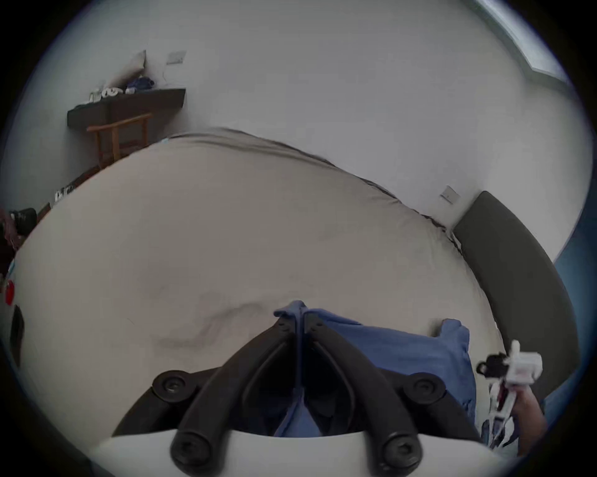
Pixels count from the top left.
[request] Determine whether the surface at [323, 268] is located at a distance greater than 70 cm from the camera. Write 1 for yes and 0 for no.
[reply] 0
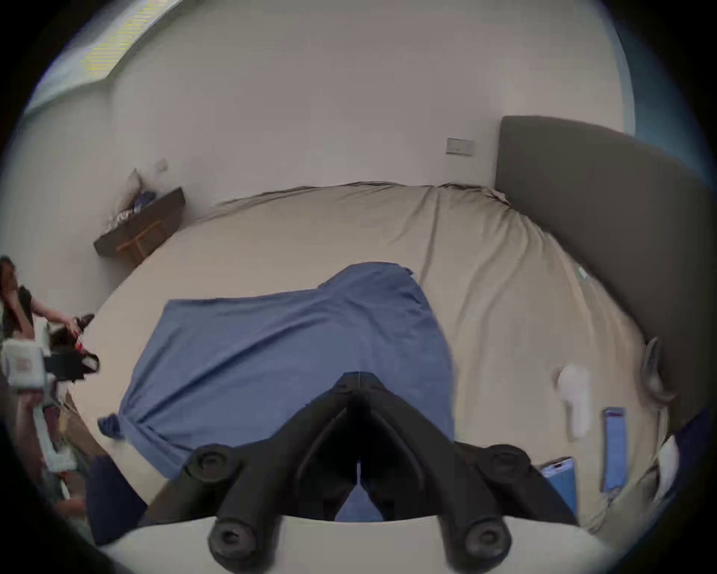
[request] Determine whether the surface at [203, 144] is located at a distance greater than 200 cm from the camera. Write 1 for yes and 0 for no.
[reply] 0
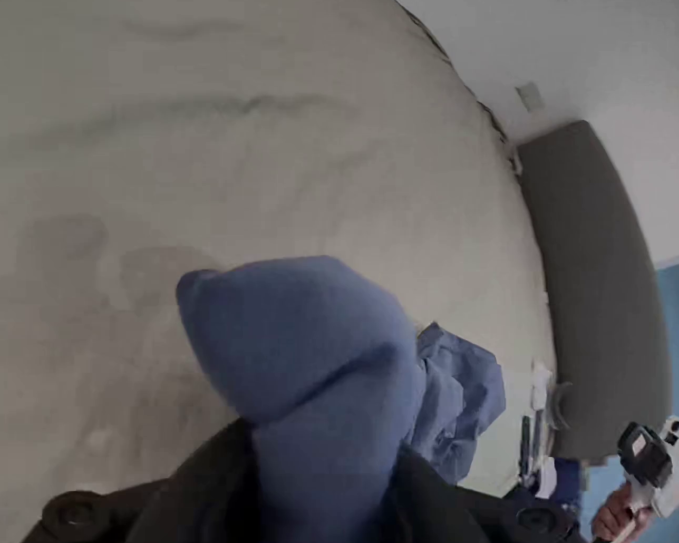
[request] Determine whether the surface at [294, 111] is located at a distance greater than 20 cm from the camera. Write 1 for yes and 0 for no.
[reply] 1
